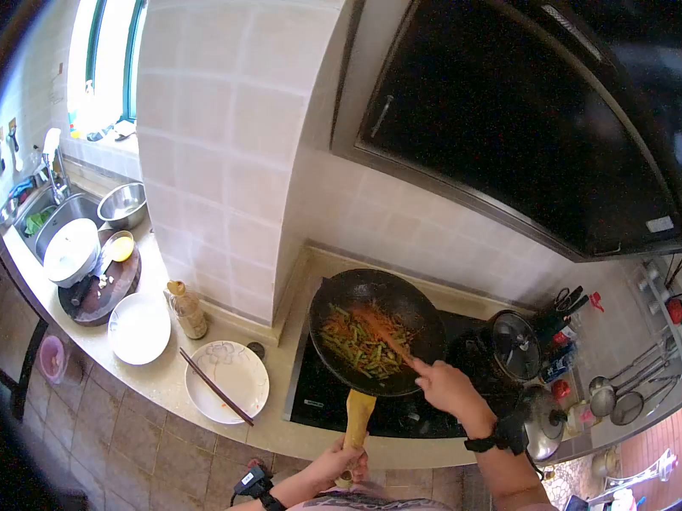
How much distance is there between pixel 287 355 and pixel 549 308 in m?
0.877

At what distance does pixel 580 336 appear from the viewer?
63.1 cm

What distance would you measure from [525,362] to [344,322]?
637 millimetres

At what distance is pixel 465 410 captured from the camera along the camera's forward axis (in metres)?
0.289

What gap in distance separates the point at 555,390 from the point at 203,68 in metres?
1.236

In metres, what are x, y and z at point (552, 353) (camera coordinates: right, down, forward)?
(0.723, 0.358, 0.649)

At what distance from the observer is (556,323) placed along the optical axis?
673 millimetres

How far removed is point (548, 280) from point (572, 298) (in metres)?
0.127

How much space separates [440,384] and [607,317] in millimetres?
931

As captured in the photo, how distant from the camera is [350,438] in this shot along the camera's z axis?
0.355m

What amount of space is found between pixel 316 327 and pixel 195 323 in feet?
0.916

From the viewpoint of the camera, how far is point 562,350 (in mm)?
640

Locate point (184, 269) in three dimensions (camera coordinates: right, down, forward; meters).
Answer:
(-0.369, 0.034, 0.537)

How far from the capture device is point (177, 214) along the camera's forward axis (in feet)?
1.338

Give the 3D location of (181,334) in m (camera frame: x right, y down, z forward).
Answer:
(-0.392, 0.191, 0.532)

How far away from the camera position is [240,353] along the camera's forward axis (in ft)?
1.824

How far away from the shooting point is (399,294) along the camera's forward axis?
68.8cm

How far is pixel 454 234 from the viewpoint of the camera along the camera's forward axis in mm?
713
